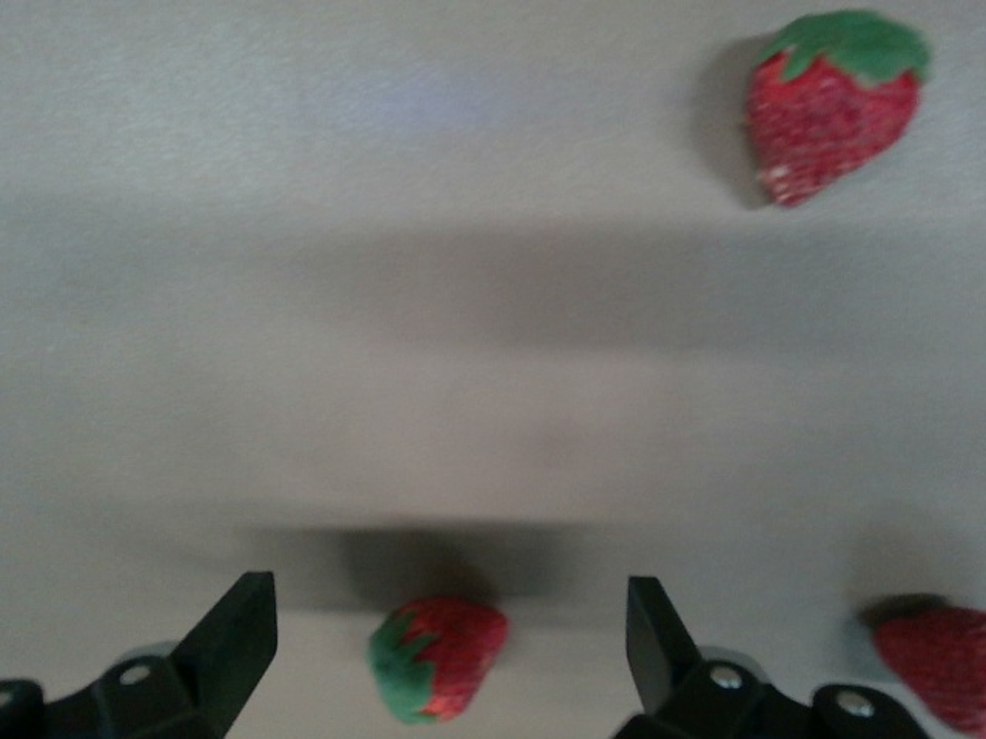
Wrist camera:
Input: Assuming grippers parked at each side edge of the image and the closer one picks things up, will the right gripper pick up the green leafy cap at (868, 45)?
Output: Yes.
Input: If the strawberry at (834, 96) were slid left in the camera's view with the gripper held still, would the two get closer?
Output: Yes.
